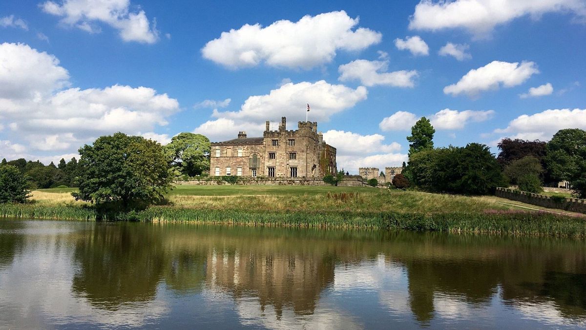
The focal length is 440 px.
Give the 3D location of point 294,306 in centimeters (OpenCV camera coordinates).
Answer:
(4, 415, 1289)

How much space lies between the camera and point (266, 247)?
24.6m

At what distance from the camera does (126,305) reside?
12484 mm

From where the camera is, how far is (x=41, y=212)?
1615 inches

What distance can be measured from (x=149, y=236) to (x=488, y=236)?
23.7 metres

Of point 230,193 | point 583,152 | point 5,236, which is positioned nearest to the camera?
point 5,236

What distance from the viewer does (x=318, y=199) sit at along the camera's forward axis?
48.3m

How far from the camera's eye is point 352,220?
36531mm

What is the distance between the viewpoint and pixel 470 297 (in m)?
14.5

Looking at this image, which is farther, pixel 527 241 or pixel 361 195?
pixel 361 195

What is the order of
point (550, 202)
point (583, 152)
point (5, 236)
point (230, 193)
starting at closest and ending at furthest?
point (5, 236) < point (550, 202) < point (230, 193) < point (583, 152)

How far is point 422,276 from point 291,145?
169 feet

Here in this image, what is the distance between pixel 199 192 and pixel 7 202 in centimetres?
1996

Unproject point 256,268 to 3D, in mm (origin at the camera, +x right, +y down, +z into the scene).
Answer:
(-1533, 4362, 18531)

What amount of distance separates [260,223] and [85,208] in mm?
17717

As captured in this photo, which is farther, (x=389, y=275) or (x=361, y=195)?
(x=361, y=195)

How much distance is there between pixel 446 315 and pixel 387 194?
3788 cm

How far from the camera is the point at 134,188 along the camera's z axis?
4125 cm

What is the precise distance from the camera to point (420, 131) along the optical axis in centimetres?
7362

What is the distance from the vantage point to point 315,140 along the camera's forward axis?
71.4 metres

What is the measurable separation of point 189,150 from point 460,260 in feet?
201

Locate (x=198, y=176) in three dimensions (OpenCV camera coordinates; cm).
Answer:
(-1447, 180, 6769)

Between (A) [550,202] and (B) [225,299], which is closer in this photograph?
(B) [225,299]
